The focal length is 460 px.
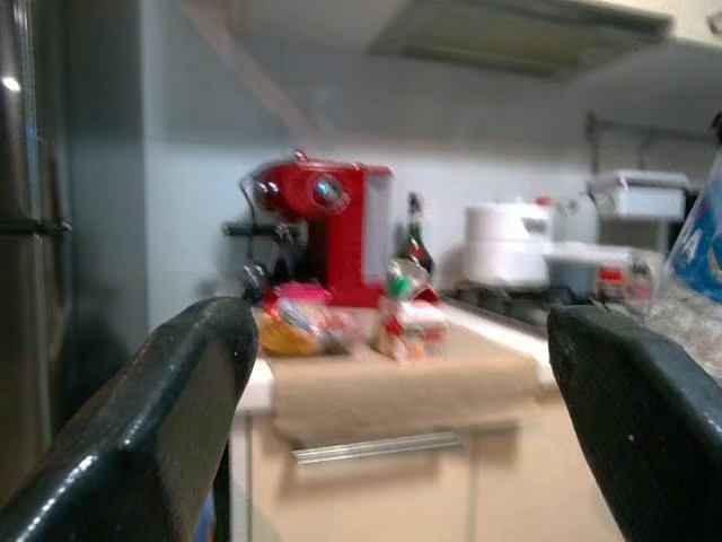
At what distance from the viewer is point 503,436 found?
24.14 inches

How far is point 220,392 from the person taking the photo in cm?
8.0

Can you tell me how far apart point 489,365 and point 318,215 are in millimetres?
427

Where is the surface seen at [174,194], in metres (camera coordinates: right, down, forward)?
(-0.390, -0.157, 0.950)

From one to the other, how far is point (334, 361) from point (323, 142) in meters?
0.637

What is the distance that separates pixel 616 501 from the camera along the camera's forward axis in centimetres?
7.5

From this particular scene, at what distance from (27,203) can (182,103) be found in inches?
24.03

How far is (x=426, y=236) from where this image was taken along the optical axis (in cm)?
115.2

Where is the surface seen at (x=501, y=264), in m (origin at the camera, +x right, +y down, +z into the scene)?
(0.285, -0.012, 0.945)

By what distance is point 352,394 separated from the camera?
50.8cm

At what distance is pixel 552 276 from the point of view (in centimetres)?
100.8

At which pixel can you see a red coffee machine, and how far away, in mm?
[328,232], 862 mm

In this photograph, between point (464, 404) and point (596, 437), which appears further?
point (464, 404)

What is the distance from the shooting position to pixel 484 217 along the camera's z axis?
962mm

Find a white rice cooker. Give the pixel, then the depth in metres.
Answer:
(508, 244), 0.938 metres

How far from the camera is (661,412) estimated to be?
6.4 cm

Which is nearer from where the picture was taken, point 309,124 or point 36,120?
point 36,120

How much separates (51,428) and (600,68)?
1254 millimetres

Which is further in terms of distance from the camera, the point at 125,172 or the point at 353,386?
the point at 125,172
